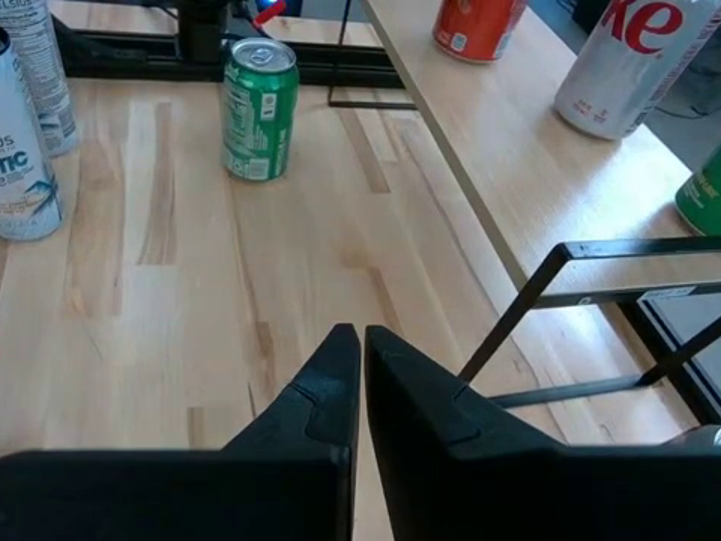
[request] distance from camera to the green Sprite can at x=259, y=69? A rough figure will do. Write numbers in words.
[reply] Sixteen inches
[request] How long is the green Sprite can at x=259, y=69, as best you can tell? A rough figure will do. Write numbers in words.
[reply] Five inches
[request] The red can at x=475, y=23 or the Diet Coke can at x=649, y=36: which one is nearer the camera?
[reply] The Diet Coke can
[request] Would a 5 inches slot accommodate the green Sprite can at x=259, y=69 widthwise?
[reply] Yes
